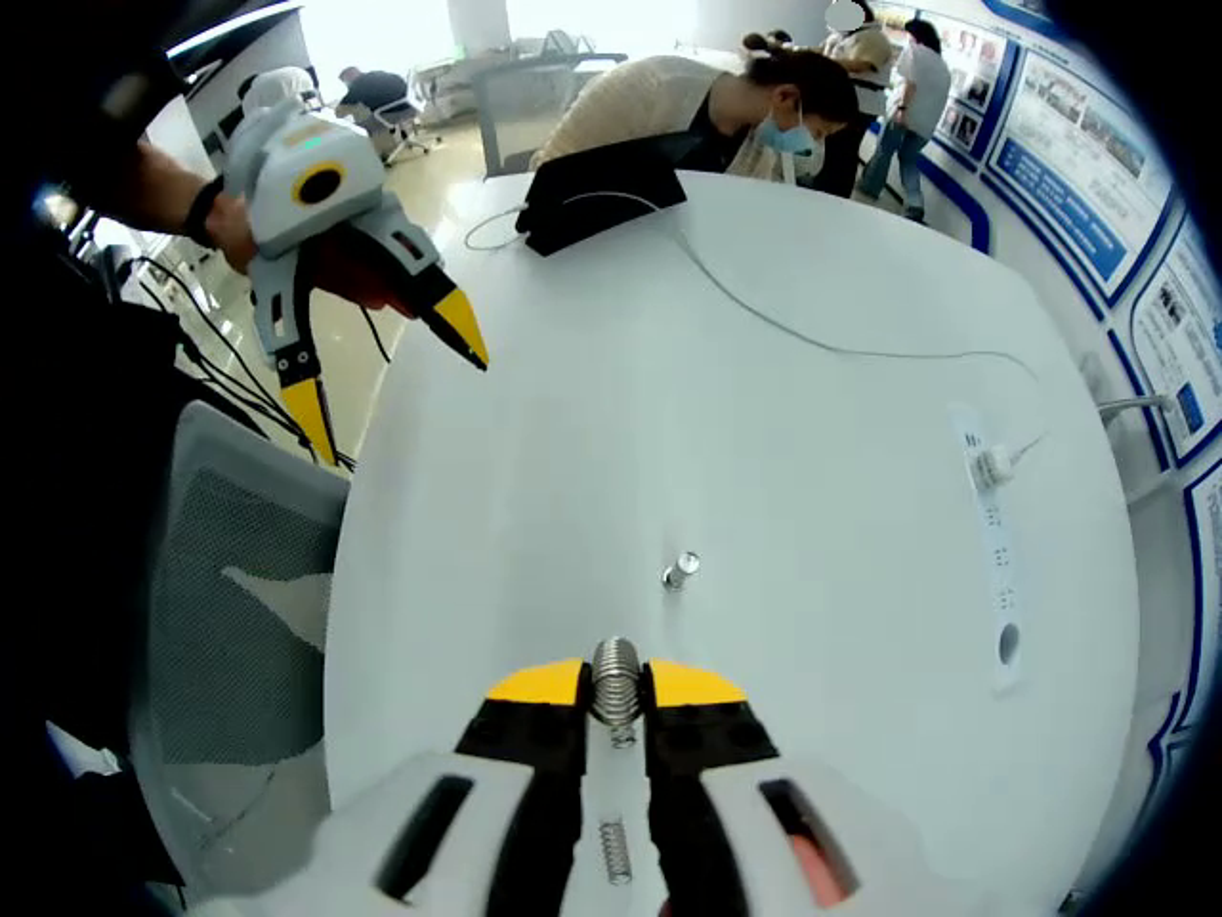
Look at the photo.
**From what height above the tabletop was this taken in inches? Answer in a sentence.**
The camera is at 10.3 inches.

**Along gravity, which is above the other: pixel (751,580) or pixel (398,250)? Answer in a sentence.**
It's pixel (398,250).

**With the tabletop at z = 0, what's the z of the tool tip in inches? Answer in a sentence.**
I'd estimate 4.8 inches.

